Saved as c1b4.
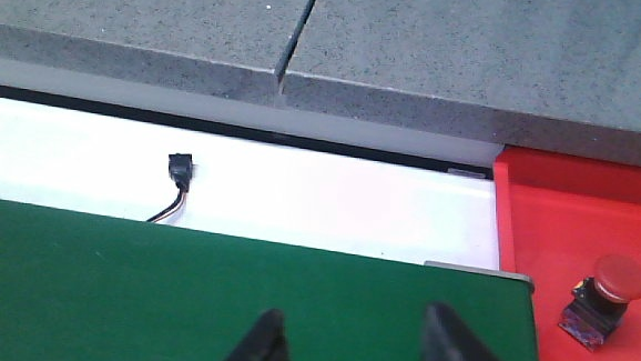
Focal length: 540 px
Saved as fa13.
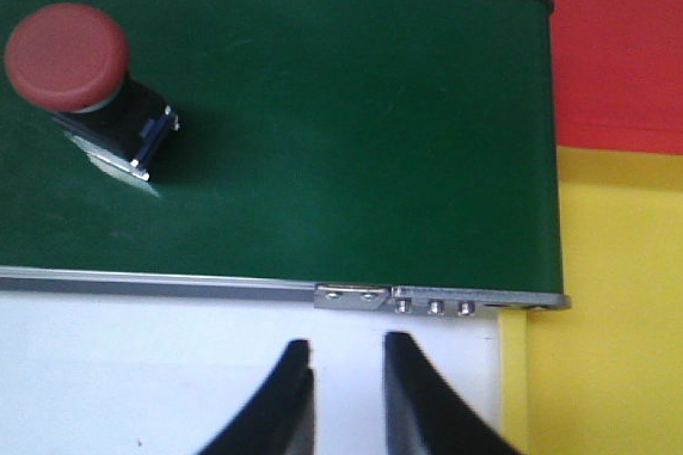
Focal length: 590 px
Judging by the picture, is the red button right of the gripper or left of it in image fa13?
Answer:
Left.
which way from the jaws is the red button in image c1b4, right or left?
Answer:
Right.
